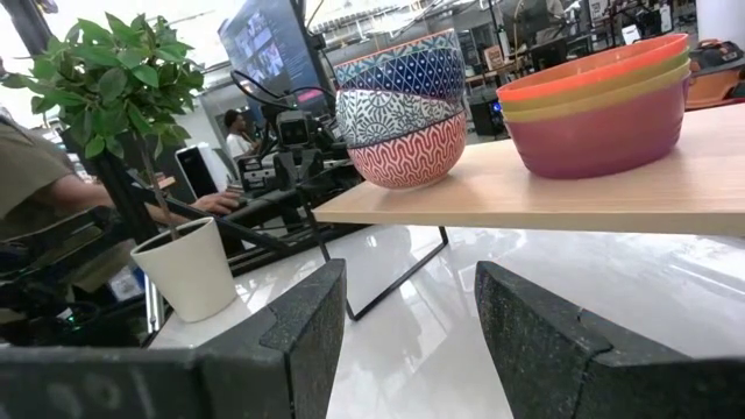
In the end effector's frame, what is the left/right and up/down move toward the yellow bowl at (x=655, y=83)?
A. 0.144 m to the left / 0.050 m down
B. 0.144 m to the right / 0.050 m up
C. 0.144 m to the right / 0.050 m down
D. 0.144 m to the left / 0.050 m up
B. 0.144 m to the right / 0.050 m up
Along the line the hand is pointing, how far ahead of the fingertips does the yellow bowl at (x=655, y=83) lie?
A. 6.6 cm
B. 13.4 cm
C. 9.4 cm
B. 13.4 cm
